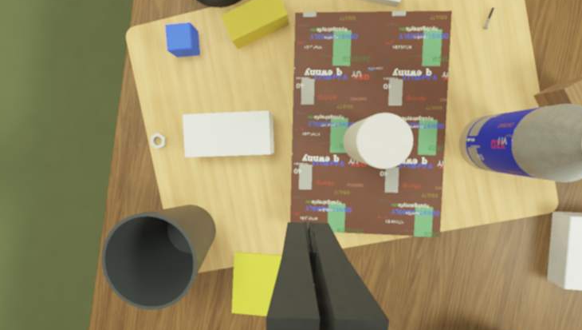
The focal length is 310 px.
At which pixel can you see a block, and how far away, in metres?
(228, 133), 0.321 metres

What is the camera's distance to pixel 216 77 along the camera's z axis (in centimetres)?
35.6

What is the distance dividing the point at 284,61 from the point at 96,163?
0.55m

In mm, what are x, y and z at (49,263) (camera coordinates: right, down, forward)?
(-471, 191, 598)

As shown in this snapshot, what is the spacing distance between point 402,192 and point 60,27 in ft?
1.99

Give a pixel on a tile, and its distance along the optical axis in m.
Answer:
(253, 282), 0.369 m

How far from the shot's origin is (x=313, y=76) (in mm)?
331

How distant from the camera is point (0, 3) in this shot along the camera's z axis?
41.7cm

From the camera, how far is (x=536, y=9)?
33.6 centimetres

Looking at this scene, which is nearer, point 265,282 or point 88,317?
point 265,282

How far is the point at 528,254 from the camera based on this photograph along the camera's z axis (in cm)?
35.5

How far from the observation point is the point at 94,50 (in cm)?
61.3

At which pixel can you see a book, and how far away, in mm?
[355, 88], 330 mm

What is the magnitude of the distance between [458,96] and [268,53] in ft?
0.70

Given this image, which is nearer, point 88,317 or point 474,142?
point 474,142

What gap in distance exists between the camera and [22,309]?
55.3 cm

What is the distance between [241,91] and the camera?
35.6 cm

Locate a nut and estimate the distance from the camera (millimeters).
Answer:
(155,139), 360 millimeters

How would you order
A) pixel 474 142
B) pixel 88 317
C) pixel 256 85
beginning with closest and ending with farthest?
pixel 474 142 < pixel 256 85 < pixel 88 317

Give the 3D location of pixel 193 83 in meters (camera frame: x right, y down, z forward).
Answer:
(-0.114, -0.094, 0.358)

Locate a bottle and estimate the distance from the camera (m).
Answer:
(542, 142), 0.235 m

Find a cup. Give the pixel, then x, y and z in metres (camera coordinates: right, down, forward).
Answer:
(157,255), at (-0.146, 0.098, 0.337)

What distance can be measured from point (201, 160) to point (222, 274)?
138 mm
